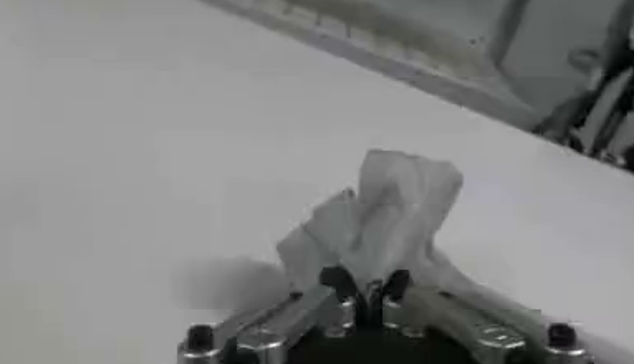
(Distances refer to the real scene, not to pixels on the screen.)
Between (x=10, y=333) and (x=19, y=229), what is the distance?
0.185ft

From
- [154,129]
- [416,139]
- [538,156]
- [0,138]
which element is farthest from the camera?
[538,156]

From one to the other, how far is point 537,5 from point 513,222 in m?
0.91

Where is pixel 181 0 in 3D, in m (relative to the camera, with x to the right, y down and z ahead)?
(-0.150, -0.201, 0.597)

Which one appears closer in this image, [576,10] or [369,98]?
[369,98]

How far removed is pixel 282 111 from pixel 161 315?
243 millimetres

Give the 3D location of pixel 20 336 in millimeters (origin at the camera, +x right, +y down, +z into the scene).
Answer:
(-103, 53, 195)

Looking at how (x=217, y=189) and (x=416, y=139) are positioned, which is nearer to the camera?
(x=217, y=189)

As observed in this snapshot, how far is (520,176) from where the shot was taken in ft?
1.64

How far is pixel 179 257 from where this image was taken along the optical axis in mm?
257

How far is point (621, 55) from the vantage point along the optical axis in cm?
112.2

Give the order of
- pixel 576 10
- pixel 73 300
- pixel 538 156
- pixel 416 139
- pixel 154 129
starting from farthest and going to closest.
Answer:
pixel 576 10 > pixel 538 156 > pixel 416 139 > pixel 154 129 > pixel 73 300

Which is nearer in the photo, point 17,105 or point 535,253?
point 17,105

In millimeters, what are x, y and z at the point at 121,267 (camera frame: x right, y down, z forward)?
(-84, 36, 239)

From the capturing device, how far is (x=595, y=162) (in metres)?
0.61

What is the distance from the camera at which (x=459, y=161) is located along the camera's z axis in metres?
0.48

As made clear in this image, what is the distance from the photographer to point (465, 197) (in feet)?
1.37

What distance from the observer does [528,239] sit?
1.300 ft

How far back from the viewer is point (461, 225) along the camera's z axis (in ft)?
1.23

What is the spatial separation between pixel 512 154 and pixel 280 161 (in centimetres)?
28.0

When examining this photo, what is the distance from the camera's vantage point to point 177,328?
224mm

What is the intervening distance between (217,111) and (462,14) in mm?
1029

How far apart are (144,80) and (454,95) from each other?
69.2cm
